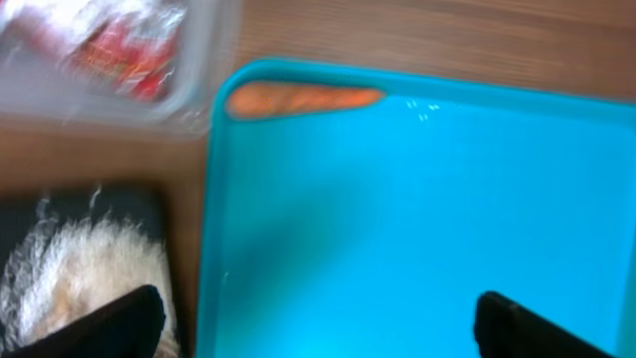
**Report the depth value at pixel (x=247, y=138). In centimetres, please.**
28.2

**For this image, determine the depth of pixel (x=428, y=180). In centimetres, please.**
30.1

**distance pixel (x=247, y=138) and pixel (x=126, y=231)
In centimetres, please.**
12.4

